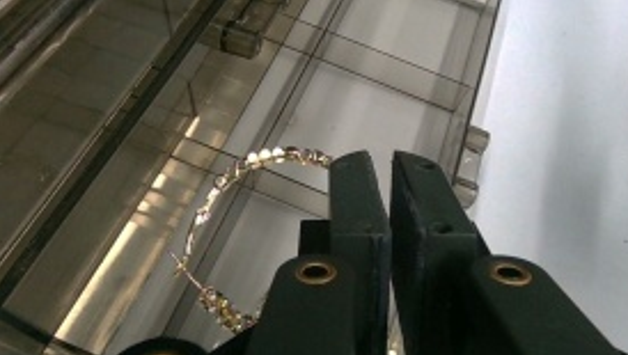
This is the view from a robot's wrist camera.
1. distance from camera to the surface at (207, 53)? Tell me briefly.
Relative to the camera, the surface at (207, 53) sits at a depth of 0.146 m.
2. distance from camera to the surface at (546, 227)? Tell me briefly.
Relative to the camera, the surface at (546, 227) sits at a depth of 0.191 m.
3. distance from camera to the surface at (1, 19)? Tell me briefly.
Relative to the camera, the surface at (1, 19) sits at a depth of 0.081 m.
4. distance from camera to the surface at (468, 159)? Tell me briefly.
Relative to the camera, the surface at (468, 159) sits at a depth of 0.200 m.
